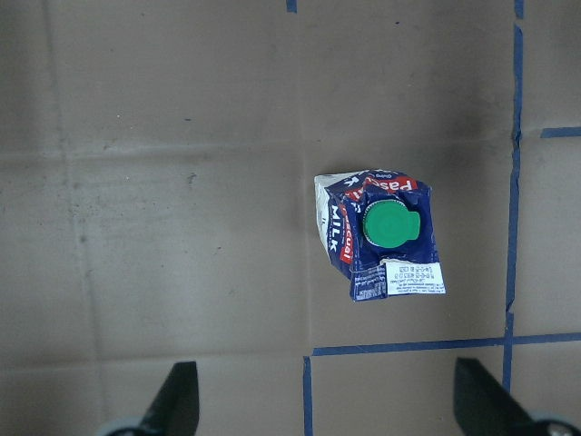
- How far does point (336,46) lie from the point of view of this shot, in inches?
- Point (336,46) sits about 17.1 in away.
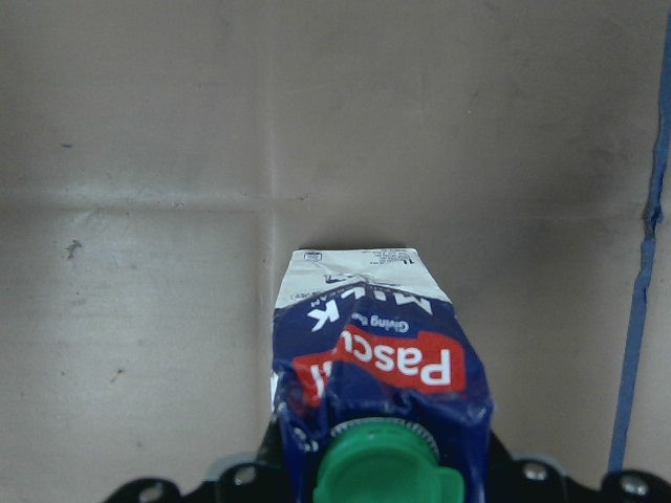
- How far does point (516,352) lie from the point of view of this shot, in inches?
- Point (516,352) sits about 12.3 in away.
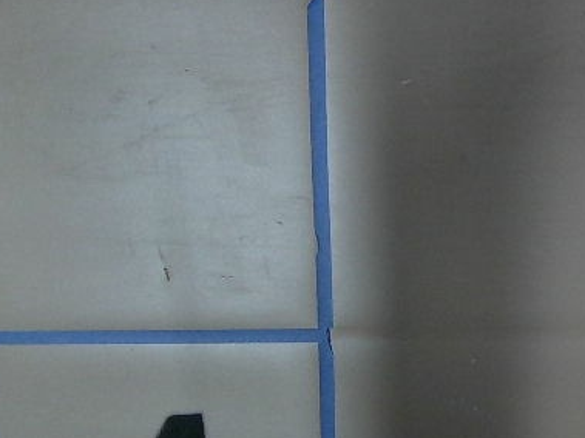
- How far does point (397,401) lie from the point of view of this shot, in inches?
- Point (397,401) sits about 18.7 in away.
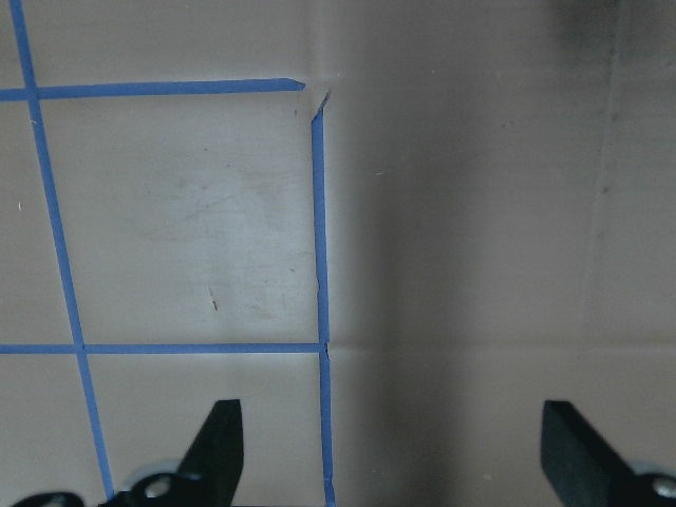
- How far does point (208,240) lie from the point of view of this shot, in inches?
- Point (208,240) sits about 17.1 in away.
